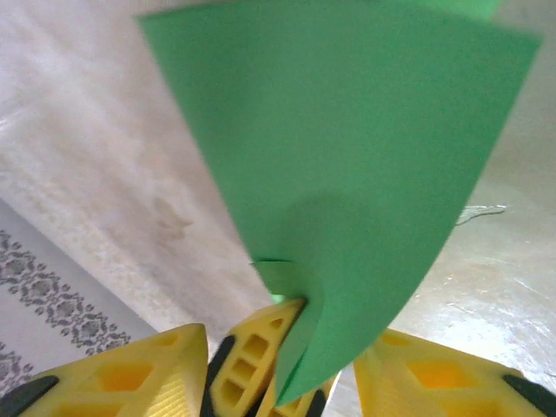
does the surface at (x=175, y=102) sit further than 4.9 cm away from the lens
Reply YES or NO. YES
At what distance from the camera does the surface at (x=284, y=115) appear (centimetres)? 9.6 cm
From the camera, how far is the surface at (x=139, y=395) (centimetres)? 5.8 cm
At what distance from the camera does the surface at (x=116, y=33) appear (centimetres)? 11.3 cm
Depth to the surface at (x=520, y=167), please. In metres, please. 0.070 m
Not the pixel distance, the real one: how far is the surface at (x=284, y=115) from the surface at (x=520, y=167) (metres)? 0.058 m
